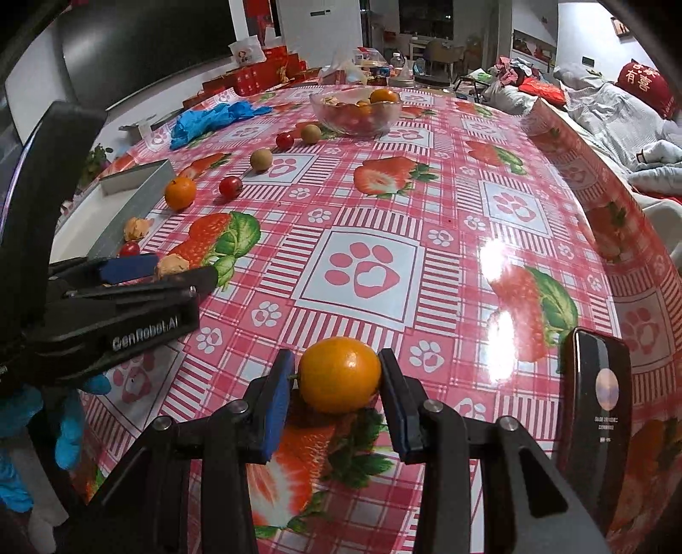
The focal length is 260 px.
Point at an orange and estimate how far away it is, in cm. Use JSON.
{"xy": [339, 370], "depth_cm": 10.0}
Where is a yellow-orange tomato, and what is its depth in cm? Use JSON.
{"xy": [382, 95], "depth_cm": 28.1}
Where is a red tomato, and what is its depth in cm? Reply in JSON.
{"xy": [131, 249], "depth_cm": 19.0}
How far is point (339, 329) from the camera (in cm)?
14.6
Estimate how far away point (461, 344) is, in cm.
13.4
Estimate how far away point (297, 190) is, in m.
0.231
